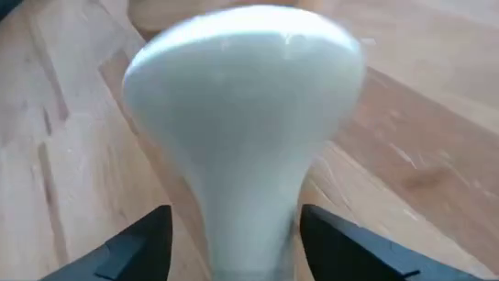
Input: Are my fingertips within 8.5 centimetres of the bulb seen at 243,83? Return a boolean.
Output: True
